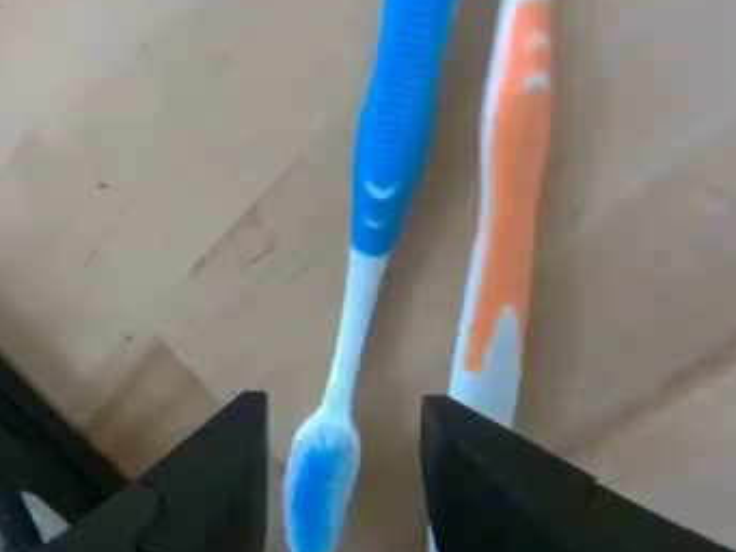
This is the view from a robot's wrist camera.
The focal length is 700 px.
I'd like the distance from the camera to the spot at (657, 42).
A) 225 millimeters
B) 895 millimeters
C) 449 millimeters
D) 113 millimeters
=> D
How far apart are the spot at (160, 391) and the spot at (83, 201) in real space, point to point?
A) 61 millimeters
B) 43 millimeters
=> B
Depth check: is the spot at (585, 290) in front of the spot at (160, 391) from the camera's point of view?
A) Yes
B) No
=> A
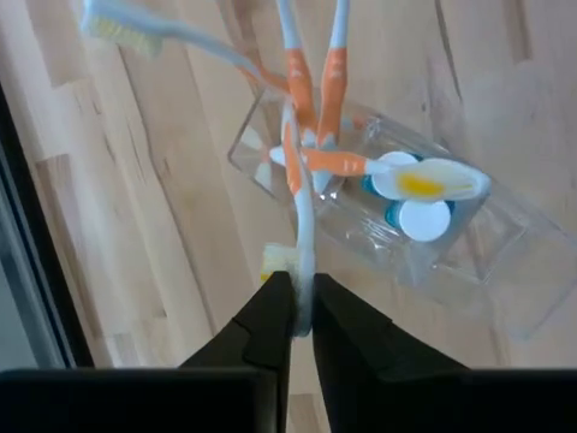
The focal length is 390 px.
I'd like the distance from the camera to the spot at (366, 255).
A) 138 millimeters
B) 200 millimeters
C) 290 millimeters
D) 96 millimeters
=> C
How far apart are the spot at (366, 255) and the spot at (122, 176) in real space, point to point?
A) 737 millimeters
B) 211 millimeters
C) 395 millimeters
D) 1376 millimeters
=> B
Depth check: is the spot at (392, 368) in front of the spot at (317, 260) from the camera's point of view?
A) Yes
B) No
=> A
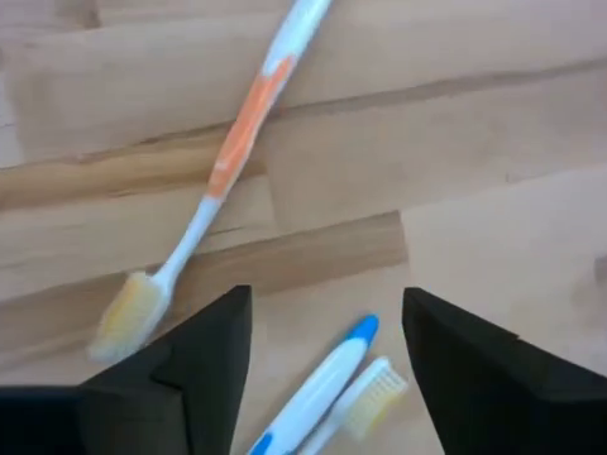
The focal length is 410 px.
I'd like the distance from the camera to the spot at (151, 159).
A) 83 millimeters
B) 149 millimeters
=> B
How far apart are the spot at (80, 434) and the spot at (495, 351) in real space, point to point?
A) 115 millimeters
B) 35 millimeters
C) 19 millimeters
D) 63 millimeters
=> D
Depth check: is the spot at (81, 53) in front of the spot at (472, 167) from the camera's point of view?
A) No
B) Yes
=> B
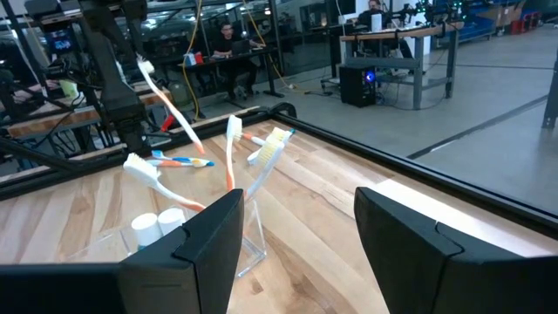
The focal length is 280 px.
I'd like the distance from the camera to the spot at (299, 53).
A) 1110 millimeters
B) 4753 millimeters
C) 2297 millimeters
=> B
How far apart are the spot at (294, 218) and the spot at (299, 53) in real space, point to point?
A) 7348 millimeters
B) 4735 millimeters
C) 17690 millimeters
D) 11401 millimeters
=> B
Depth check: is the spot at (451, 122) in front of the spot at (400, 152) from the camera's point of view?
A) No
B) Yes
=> A
